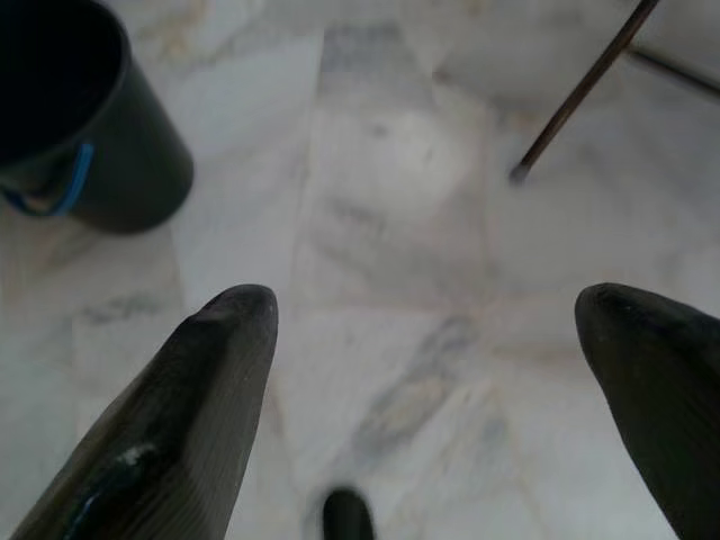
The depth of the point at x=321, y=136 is 874 mm.
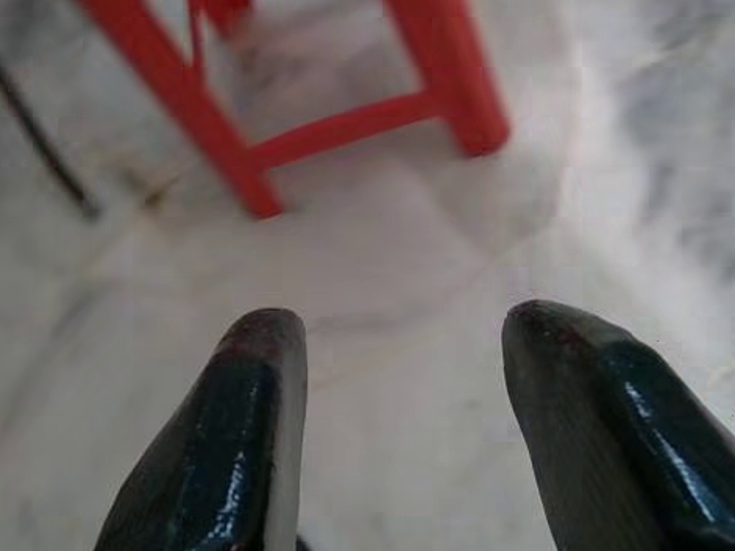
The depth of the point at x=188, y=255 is 864 mm.
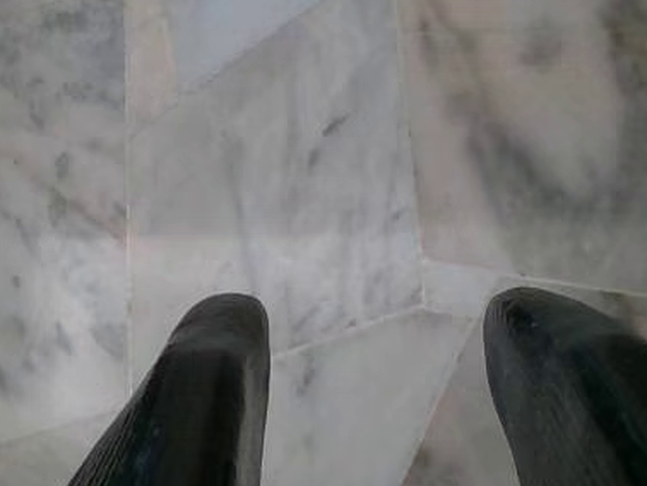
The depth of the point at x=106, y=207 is 805 mm.
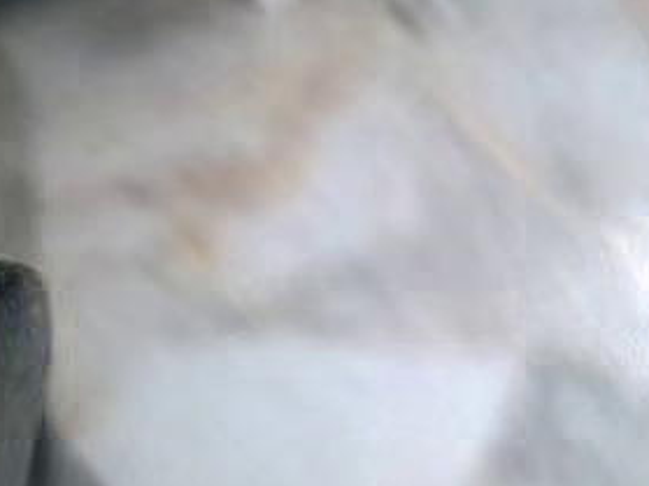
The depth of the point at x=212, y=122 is 882 mm.
